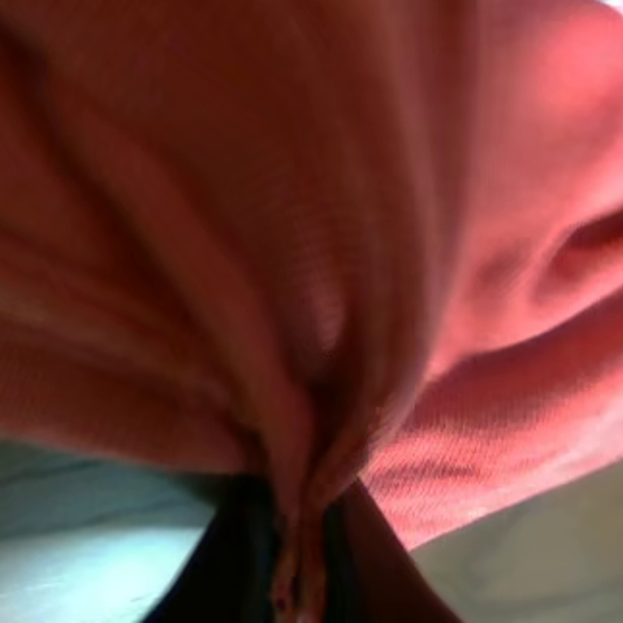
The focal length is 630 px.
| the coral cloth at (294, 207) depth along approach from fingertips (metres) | 0.007 |
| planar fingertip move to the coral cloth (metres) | 0.001 right / 0.044 up |
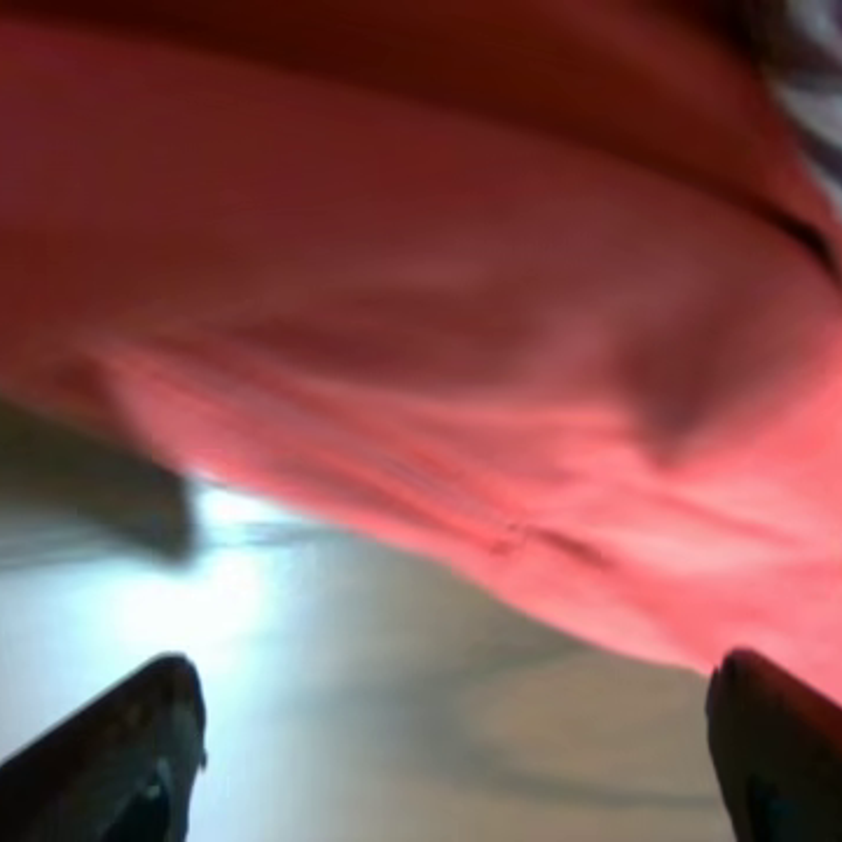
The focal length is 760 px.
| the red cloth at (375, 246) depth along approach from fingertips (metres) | 0.023 |
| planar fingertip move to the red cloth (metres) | 0.009 left / 0.050 up |
